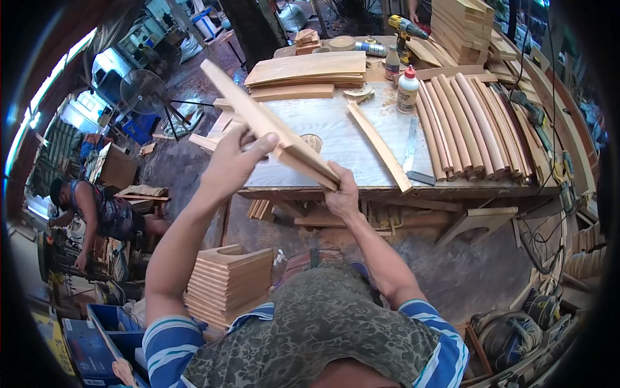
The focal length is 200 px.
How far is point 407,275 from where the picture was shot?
1.206ft

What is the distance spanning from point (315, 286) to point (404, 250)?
1.129 metres

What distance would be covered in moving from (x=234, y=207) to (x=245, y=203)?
0.111 m

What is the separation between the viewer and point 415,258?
3.979ft

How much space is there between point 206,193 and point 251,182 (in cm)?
47.7

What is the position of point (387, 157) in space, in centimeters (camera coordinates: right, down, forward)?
(23.3, -9.8, 55.9)

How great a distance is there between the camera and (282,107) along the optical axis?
80.4 centimetres

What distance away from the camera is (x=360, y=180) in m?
0.607

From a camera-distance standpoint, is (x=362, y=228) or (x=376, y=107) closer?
(x=362, y=228)

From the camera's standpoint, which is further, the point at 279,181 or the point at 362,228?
the point at 279,181

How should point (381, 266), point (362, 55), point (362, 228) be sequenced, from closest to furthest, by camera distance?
point (381, 266) → point (362, 228) → point (362, 55)

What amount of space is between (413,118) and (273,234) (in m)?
1.324

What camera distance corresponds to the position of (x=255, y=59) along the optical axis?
225.9cm

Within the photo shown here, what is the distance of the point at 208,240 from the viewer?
1.829 meters

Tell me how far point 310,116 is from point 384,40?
70.6 centimetres

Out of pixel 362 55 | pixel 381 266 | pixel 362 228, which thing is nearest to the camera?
pixel 381 266

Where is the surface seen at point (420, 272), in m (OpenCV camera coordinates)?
(0.785, 0.580, 1.172)

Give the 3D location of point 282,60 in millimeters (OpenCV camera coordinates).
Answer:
(-127, -599, 775)

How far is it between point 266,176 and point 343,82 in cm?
48.7

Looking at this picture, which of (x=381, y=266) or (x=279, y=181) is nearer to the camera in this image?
(x=381, y=266)

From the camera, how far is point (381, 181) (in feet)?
1.932

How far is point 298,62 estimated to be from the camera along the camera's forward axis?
735 mm

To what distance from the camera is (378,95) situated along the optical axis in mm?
710
